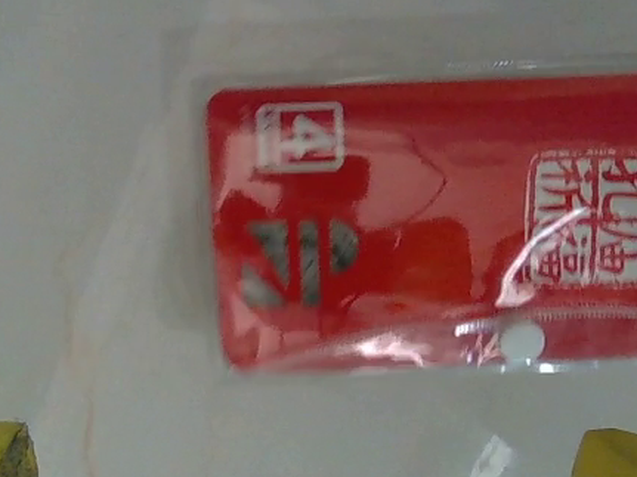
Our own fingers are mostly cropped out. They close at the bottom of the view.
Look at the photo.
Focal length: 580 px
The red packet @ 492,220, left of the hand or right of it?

Right.

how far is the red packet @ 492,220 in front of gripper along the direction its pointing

About 73 mm.

